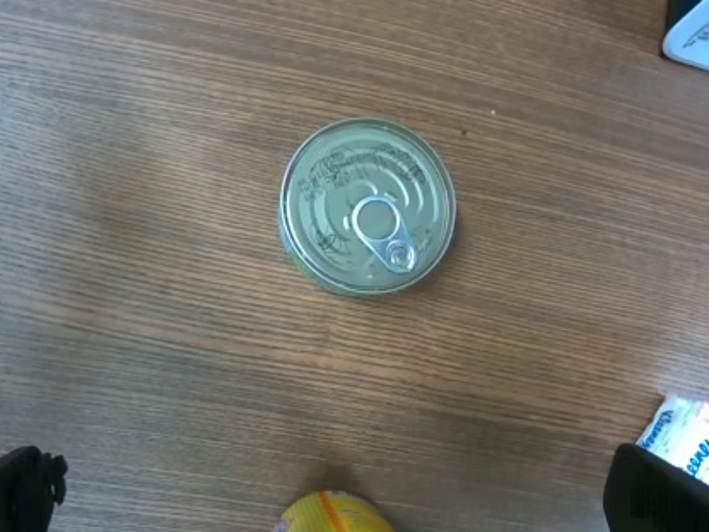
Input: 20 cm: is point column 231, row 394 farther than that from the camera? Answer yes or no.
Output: Yes.
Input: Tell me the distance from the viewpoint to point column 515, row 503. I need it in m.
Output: Approximately 0.266 m.
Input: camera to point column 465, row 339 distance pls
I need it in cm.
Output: Approximately 27.1 cm.
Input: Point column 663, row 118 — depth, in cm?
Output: Approximately 30.8 cm.
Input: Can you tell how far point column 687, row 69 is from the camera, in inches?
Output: Approximately 12.4 in.
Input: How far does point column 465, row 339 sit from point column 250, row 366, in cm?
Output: Approximately 10.4 cm.
